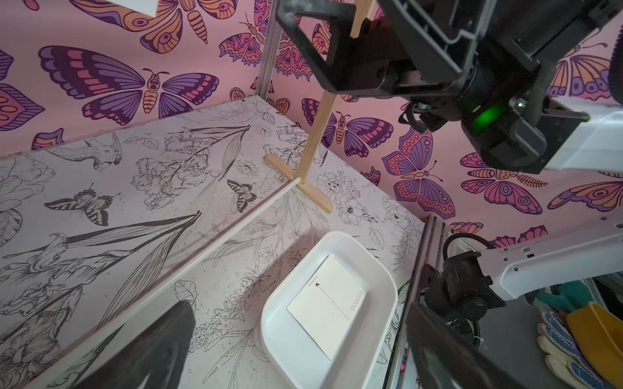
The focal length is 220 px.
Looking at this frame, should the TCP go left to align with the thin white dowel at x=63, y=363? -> Yes.
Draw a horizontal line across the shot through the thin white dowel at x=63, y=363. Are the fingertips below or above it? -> Above.
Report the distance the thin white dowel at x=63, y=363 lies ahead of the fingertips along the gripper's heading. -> 0.079 metres.
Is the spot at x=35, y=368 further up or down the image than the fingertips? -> Down.
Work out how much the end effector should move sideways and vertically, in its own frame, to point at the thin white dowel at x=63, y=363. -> 0.277 metres left; 0.196 metres down.
